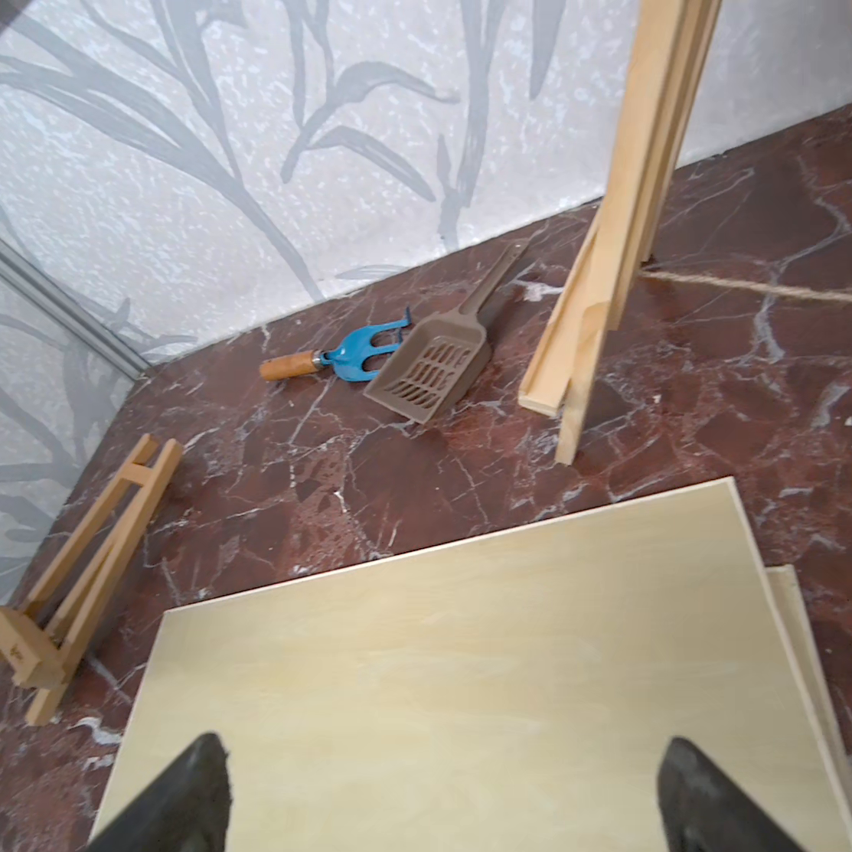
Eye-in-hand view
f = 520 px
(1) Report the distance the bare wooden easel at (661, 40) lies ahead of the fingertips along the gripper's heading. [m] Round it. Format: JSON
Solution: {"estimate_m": 0.17}
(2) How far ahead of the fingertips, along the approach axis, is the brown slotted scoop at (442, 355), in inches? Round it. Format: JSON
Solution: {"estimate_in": 16}
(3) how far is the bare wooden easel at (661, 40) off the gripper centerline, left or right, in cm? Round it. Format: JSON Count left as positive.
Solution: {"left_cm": -8}
